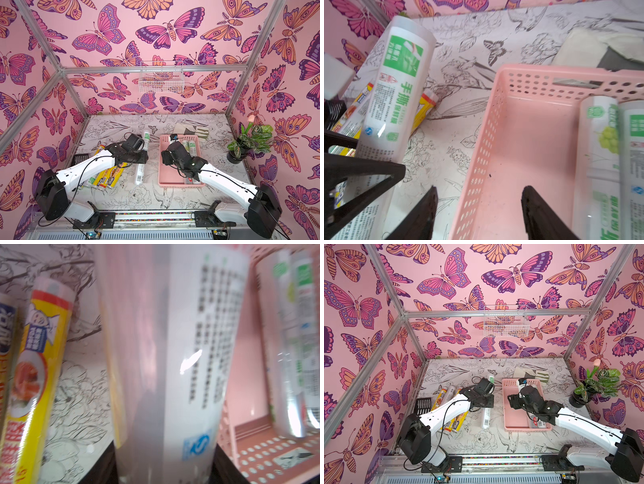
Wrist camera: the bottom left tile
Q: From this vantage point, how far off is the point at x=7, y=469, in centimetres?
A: 15.1 centimetres
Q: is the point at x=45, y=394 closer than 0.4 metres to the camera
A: yes
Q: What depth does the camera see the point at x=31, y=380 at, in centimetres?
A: 15.3 centimetres
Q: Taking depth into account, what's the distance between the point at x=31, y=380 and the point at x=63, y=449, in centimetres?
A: 10.4 centimetres
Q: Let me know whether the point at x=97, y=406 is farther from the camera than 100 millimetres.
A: yes
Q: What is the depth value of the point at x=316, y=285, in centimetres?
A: 21.5 centimetres
